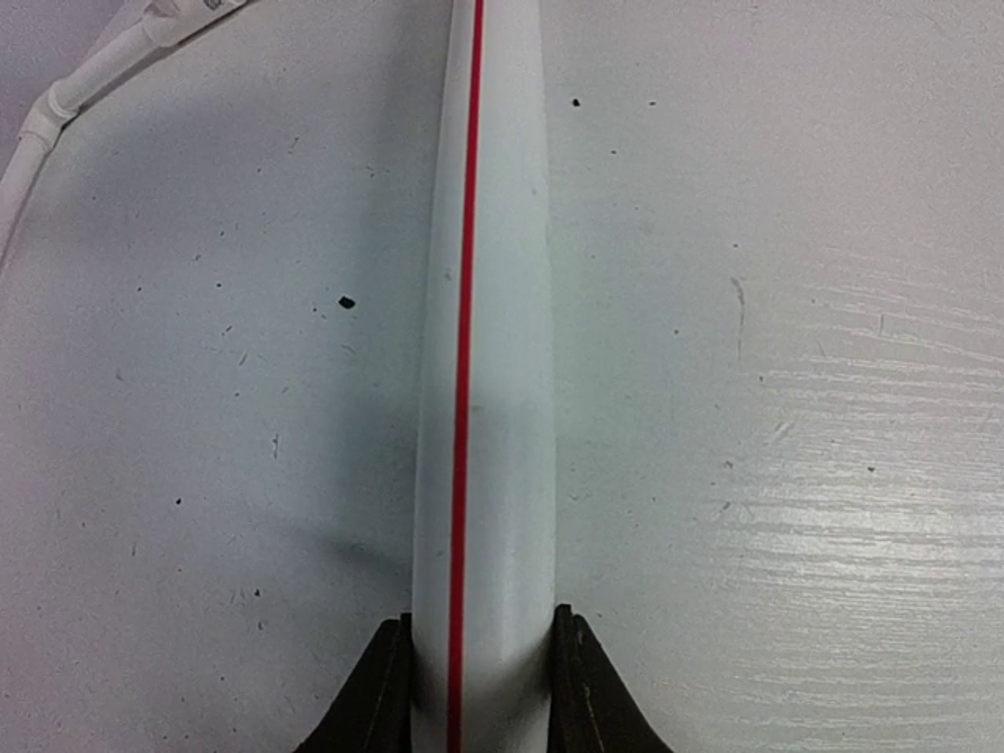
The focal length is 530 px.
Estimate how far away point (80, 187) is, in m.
0.24
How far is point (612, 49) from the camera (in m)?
0.13
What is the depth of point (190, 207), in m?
0.18
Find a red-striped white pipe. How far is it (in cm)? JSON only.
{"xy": [482, 595], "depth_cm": 8.2}
